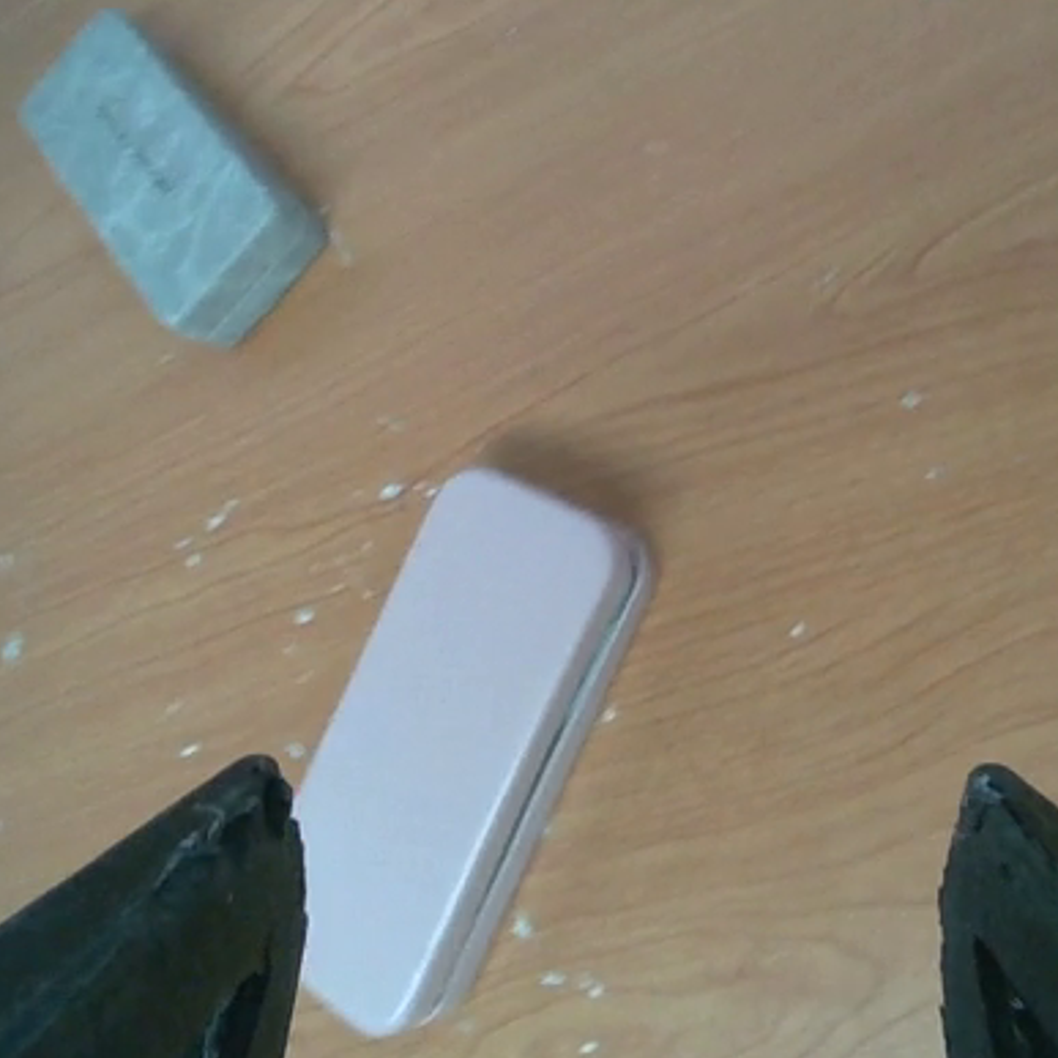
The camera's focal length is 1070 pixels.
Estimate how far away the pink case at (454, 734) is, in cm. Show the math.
Actual span ≈ 16.1 cm
Opposite edges: (331, 1005), (562, 501)
Span in pixels = √((562 - 331)² + (1005 - 501)²) = 554 px
Distance = focal length · actual span / span in pixels = 1070 · 16.1 / 554 = 31.1 cm
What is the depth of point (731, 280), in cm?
34.6
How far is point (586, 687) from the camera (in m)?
0.32
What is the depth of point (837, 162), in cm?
34.0
